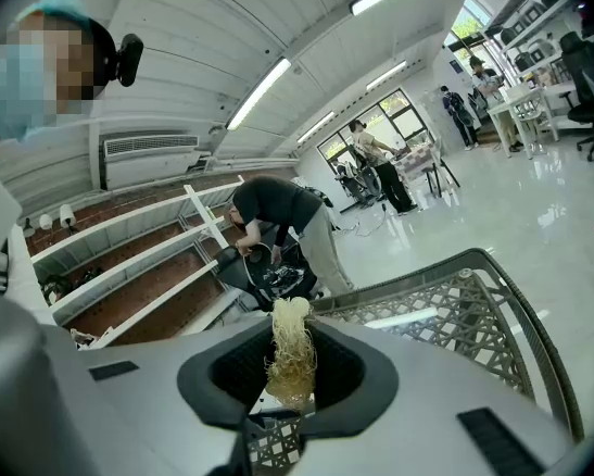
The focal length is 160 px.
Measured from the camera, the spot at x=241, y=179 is 2.52 m away.
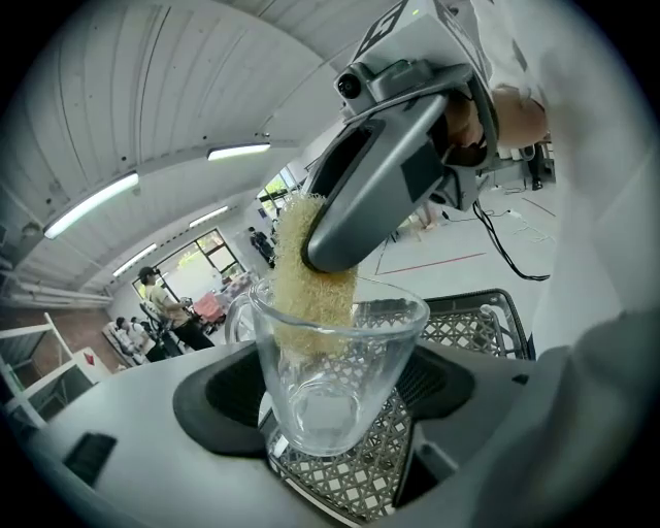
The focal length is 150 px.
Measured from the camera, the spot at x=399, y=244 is 2.25 m away.
